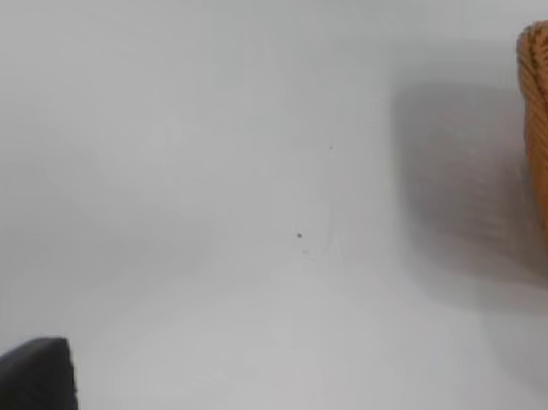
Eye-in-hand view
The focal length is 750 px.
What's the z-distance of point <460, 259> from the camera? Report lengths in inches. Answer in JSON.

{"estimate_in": 18.2}

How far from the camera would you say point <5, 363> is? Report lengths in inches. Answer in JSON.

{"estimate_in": 4.3}

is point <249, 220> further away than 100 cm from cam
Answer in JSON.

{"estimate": false}

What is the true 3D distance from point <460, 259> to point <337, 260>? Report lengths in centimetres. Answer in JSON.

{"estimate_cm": 7.8}

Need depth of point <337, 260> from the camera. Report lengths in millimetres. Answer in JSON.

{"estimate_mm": 458}

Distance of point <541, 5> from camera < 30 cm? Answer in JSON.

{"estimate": false}

